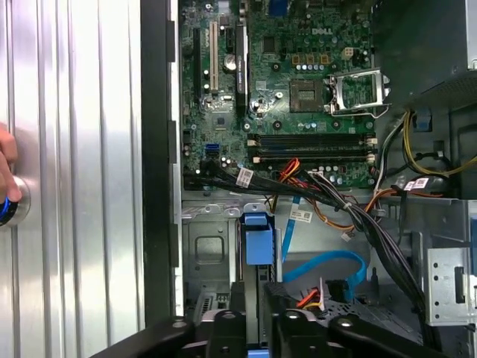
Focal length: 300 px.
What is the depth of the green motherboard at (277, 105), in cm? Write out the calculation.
Real size ≈ 20.3 cm
Edges: (277, 16), (277, 172)
Size in the image = 172 - 16 = 156 px
Distance from the camera = focal length × real size / size in the image = 300 × 20.3 / 156 = 39.0 cm
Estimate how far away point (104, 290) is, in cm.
38.4
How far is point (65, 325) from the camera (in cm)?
38.0
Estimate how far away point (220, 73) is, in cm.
37.2
